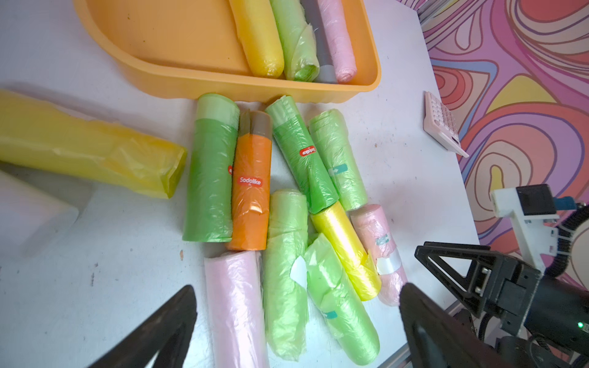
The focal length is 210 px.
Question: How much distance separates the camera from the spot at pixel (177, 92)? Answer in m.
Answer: Around 0.216 m.

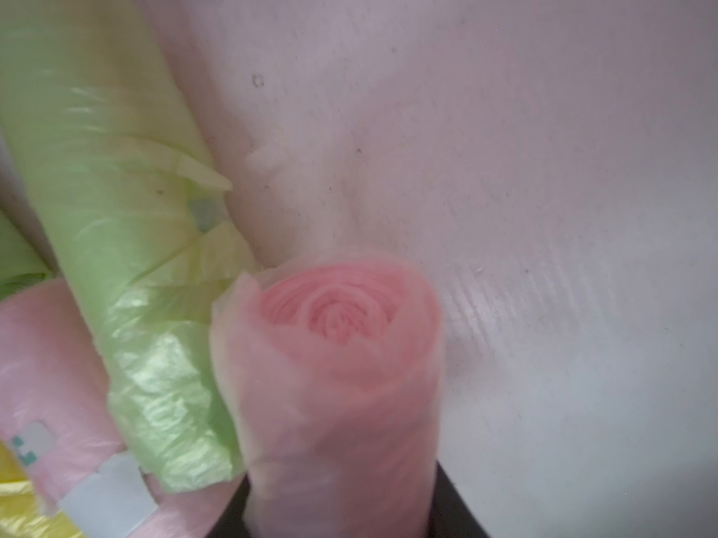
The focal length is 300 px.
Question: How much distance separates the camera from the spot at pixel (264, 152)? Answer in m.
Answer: Around 0.115 m.

